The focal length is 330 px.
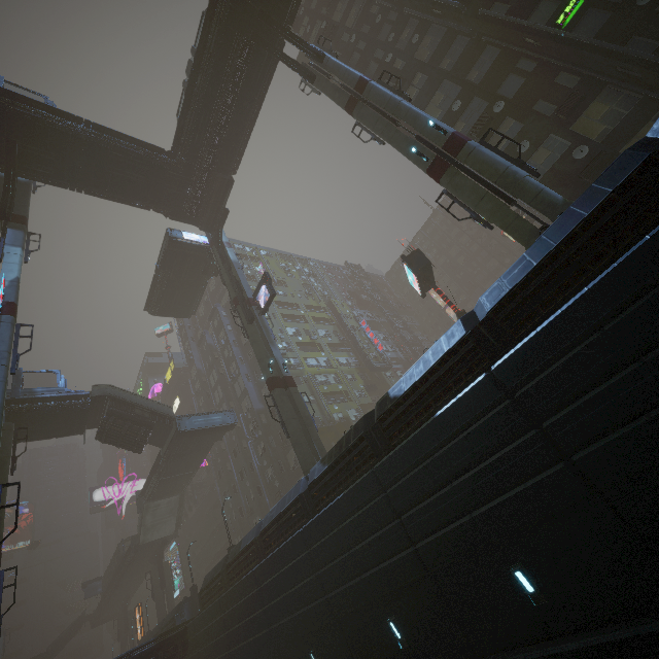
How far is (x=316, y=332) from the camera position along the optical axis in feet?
173

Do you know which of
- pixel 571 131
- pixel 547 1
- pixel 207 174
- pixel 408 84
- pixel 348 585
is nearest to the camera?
pixel 348 585

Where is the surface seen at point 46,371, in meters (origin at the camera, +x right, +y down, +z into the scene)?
(-24.34, 3.59, 28.38)

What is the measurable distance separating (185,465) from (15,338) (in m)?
25.6

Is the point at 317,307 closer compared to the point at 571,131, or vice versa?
the point at 571,131

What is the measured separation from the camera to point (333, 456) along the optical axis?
1537cm

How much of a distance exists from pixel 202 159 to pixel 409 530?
31143 mm

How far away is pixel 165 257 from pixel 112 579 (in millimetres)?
50373

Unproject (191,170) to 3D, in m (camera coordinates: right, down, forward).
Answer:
(-12.39, -14.24, 29.48)

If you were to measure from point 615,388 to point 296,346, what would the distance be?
41349 mm

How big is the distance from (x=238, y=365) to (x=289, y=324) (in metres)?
10.7

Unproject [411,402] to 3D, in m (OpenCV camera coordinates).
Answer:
(2.99, 2.65, 12.05)

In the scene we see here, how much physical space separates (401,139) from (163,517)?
50460mm

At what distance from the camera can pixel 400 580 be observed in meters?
11.5

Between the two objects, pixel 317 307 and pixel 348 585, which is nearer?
pixel 348 585

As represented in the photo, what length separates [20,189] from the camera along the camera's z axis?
81.8 feet

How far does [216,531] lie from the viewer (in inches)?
1869

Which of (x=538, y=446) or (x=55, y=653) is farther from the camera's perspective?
(x=55, y=653)

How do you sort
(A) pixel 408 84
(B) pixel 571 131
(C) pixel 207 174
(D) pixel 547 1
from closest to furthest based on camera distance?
1. (B) pixel 571 131
2. (D) pixel 547 1
3. (A) pixel 408 84
4. (C) pixel 207 174

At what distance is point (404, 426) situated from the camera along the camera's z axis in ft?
41.1

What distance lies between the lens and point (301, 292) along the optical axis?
59.1m

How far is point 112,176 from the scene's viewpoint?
27219 mm

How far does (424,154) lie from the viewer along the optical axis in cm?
1667
